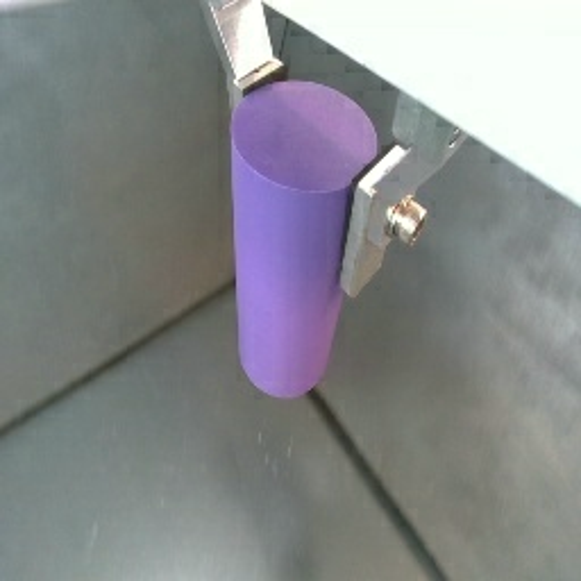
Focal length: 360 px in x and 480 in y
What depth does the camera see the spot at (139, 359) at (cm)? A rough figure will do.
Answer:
~31 cm.
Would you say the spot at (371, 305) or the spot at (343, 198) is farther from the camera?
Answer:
The spot at (371, 305).
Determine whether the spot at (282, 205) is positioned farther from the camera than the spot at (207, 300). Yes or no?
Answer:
No.
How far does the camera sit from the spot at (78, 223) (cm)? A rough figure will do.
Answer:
~28 cm.
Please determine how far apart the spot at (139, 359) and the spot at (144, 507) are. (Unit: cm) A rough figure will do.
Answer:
~9 cm.
